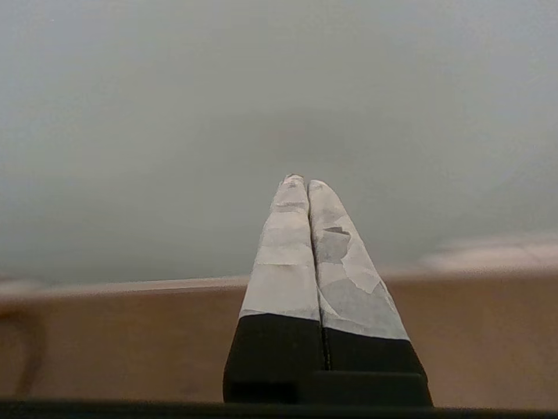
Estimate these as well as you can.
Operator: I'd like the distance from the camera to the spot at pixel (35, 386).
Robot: 31.4 inches
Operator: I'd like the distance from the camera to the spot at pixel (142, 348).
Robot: 32.8 inches
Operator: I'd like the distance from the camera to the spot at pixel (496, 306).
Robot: 35.0 inches
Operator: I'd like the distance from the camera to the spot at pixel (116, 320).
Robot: 33.7 inches
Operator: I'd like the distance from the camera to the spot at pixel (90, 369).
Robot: 32.0 inches
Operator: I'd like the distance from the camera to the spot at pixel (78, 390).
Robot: 31.4 inches
